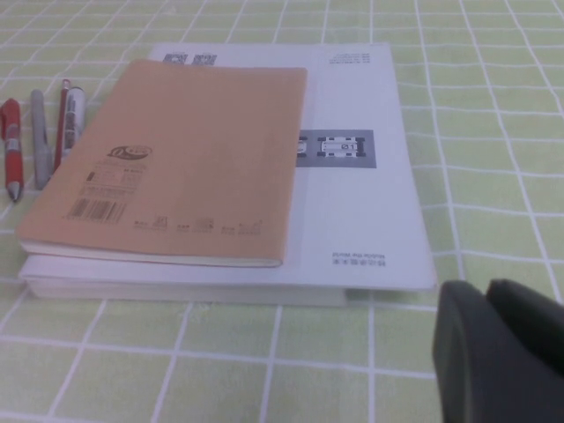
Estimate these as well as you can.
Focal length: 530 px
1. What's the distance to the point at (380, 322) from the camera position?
Somewhere near 27.2 cm.
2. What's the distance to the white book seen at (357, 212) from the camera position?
Somewhere near 30.9 cm.
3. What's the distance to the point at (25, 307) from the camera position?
Somewhere near 29.2 cm.
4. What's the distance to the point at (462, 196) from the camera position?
Somewhere near 34.2 cm.
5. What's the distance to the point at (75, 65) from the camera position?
Somewhere near 51.5 cm.
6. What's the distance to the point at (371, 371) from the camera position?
Somewhere near 25.2 cm.
